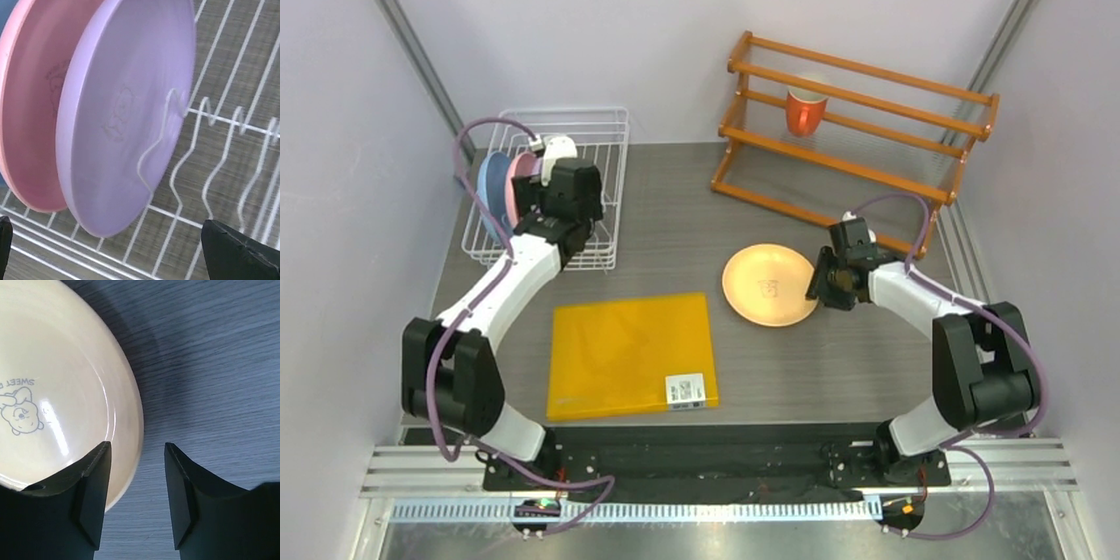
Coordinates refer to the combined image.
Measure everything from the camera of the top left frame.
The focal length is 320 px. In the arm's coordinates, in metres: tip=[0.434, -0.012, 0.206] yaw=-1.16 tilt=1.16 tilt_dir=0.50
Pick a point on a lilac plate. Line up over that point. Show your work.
Lilac plate: at (124, 106)
Where the gripper would land: (148, 253)
Error right in the picture ≈ -0.004 m
Error up in the picture ≈ 0.105 m
Picture right, in the arm's axes = (cos(yaw), sin(yaw)) = (cos(-1.16), sin(-1.16)) = (0.399, -0.917)
Picture up, in the arm's axes = (-sin(yaw), cos(yaw)) = (0.917, 0.399)
Move = error right × picture right + error up × picture up = -0.004 × (0.399, -0.917) + 0.105 × (0.917, 0.399) = (0.095, 0.046) m
New position = tip + move = (0.434, -0.012) + (0.095, 0.046) = (0.529, 0.034) m
Distance to move = √(0.095² + 0.046²) = 0.106 m
Lined up before moving (within 0.02 m)? 0.106 ≥ 0.02, so no
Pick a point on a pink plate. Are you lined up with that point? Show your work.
Pink plate: at (31, 106)
Where the gripper would land: (148, 253)
Error right in the picture ≈ -0.067 m
Error up in the picture ≈ 0.096 m
Picture right, in the arm's axes = (cos(yaw), sin(yaw)) = (cos(-1.16), sin(-1.16)) = (0.399, -0.917)
Picture up, in the arm's axes = (-sin(yaw), cos(yaw)) = (0.917, 0.399)
Move = error right × picture right + error up × picture up = -0.067 × (0.399, -0.917) + 0.096 × (0.917, 0.399) = (0.061, 0.100) m
New position = tip + move = (0.434, -0.012) + (0.061, 0.100) = (0.495, 0.088) m
Distance to move = √(0.061² + 0.100²) = 0.117 m
Lined up (within 0.02 m)? 0.117 ≥ 0.02, so no
